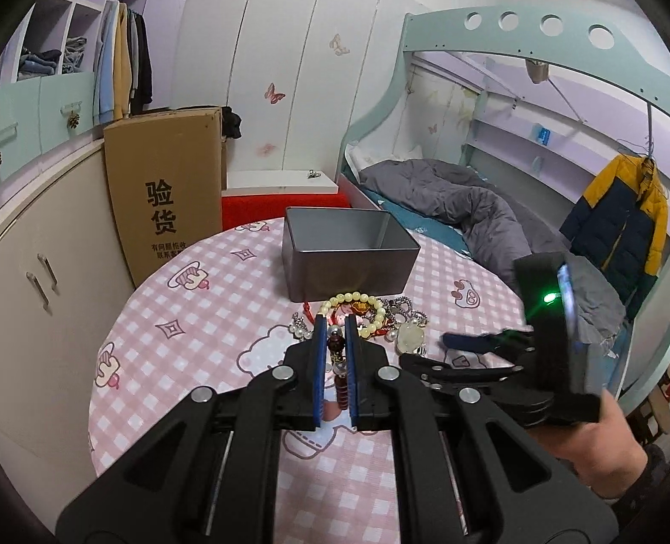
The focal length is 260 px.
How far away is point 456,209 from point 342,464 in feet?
4.086

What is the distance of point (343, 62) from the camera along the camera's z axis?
1.222 m

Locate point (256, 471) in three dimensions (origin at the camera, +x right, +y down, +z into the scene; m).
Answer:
(-0.017, 0.044, 0.043)

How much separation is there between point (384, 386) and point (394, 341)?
19.6cm

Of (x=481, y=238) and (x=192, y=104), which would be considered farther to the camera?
(x=192, y=104)

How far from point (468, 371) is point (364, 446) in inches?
3.81

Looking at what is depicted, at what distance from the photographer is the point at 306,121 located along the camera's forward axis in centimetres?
141.8

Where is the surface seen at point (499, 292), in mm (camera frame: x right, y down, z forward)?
(263, 36, 361)

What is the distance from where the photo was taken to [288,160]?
154.7cm

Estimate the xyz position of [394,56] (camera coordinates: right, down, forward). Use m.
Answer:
(0.396, -1.408, 1.263)

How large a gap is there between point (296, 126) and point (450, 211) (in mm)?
1033

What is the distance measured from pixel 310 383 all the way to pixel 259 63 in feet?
5.298

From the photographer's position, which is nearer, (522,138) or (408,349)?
(408,349)

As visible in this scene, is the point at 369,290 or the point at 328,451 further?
the point at 369,290

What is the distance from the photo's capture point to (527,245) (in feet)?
2.667

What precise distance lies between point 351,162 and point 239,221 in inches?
30.31

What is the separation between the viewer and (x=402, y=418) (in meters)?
0.060

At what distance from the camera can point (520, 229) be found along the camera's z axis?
2.880ft

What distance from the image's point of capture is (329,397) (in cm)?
20.2

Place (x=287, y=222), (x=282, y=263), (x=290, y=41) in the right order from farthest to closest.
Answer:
1. (x=290, y=41)
2. (x=282, y=263)
3. (x=287, y=222)

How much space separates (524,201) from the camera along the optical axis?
152.6 centimetres

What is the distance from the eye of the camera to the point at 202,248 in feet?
1.054

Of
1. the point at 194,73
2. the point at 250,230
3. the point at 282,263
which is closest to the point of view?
the point at 282,263
